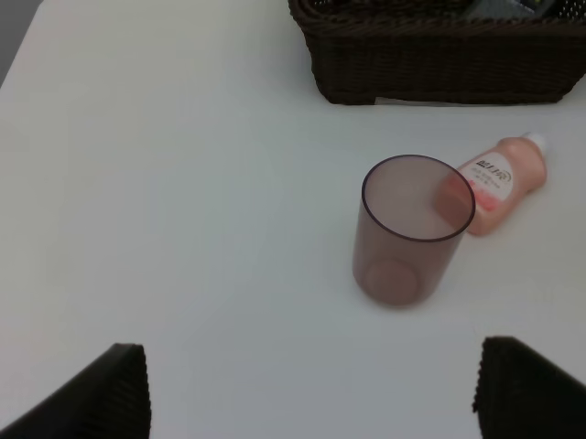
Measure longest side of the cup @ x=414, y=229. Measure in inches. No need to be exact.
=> around 4 inches
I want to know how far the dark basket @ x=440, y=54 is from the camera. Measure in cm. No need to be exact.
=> around 47 centimeters
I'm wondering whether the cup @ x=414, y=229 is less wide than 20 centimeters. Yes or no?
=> yes
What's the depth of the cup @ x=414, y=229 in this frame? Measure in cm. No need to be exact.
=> around 38 centimeters
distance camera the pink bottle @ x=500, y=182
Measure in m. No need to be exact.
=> around 0.42 meters
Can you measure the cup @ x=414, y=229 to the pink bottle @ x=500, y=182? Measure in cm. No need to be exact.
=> around 9 centimeters
